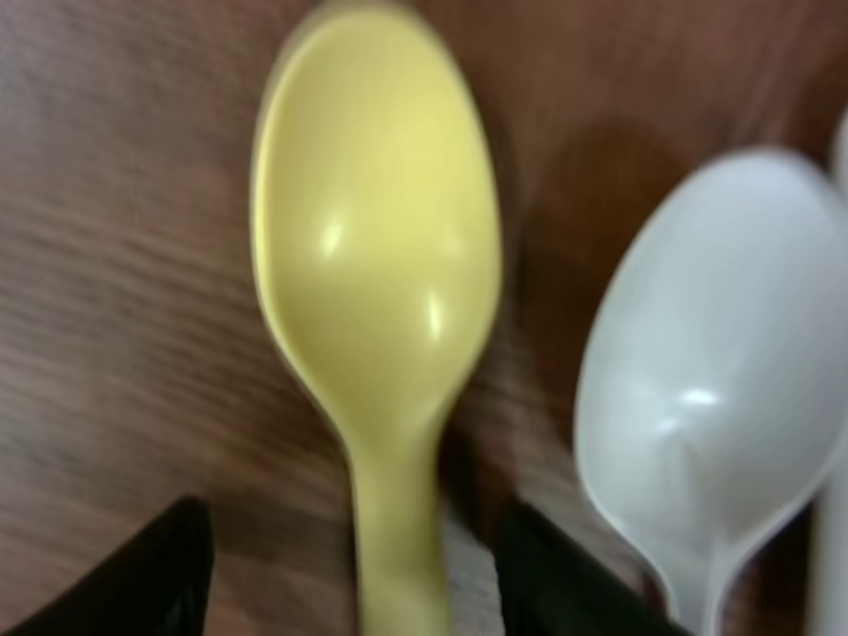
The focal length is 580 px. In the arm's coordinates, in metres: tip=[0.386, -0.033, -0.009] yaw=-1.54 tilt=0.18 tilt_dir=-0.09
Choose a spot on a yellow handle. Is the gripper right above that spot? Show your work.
Yellow handle: pixel (403, 594)
Where the gripper would land: (352, 526)
Error right in the picture ≈ 0.008 m
Error up in the picture ≈ -0.009 m
Picture right, in the arm's axes = (cos(yaw), sin(yaw)) = (cos(-1.54), sin(-1.54)) = (0.031, -1.000)
Picture up, in the arm's axes = (-sin(yaw), cos(yaw)) = (1.000, 0.031)
Move = error right · picture right + error up · picture up = 0.008 · (0.031, -1.000) + (-0.009) · (1.000, 0.031) = (-0.009, -0.008) m
Goal = tip + move = (0.386, -0.033) + (-0.009, -0.008) = (0.377, -0.041) m
Distance to move = √((-0.009)² + (-0.008)²) = 0.012 m
Lined up (within 0.02 m)? 0.012 < 0.02, so yes
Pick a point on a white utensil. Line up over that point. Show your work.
White utensil: pixel (721, 359)
Where the gripper would land: (352, 526)
Error right in the picture ≈ 0.051 m
Error up in the picture ≈ 0.031 m
Picture right, in the arm's axes = (cos(yaw), sin(yaw)) = (cos(-1.54), sin(-1.54)) = (0.031, -1.000)
Picture up, in the arm's axes = (-sin(yaw), cos(yaw)) = (1.000, 0.031)
Move = error right · picture right + error up · picture up = 0.051 · (0.031, -1.000) + 0.031 · (1.000, 0.031) = (0.033, -0.050) m
Goal = tip + move = (0.386, -0.033) + (0.033, -0.050) = (0.419, -0.083) m
Distance to move = √(0.033² + (-0.050)²) = 0.060 m
Lined up already (within 0.02 m)? 0.060 ≥ 0.02, so no
